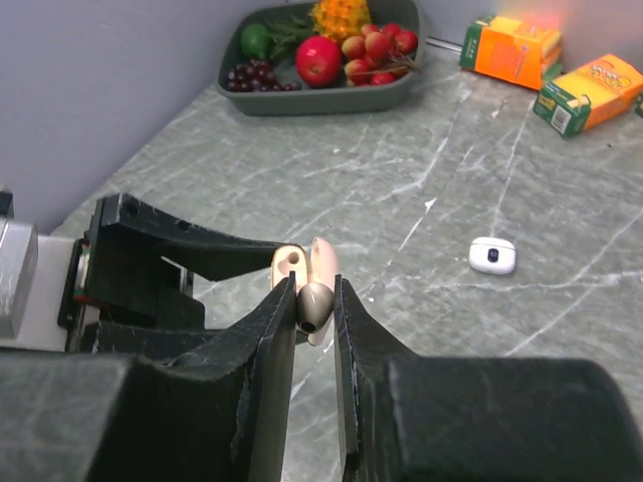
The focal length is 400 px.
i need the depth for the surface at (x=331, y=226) 564 mm
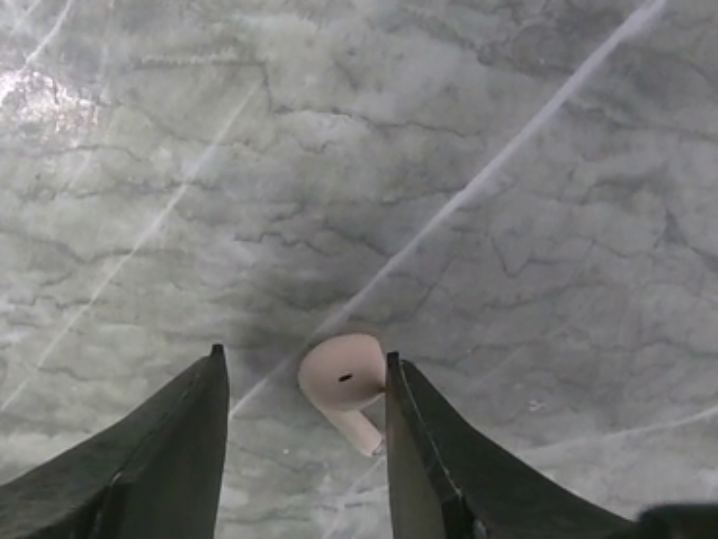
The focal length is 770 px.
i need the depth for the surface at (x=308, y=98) 137 mm
